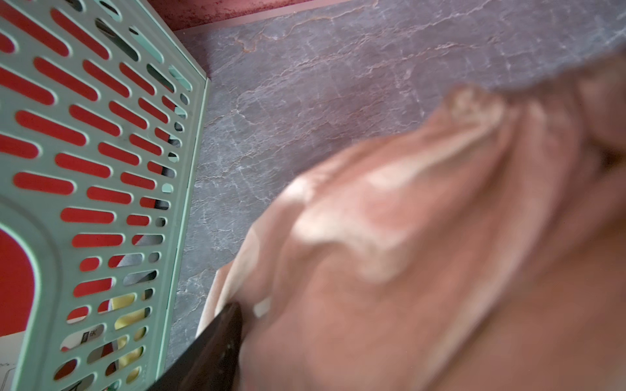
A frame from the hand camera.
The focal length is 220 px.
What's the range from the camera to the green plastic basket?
0.124 meters
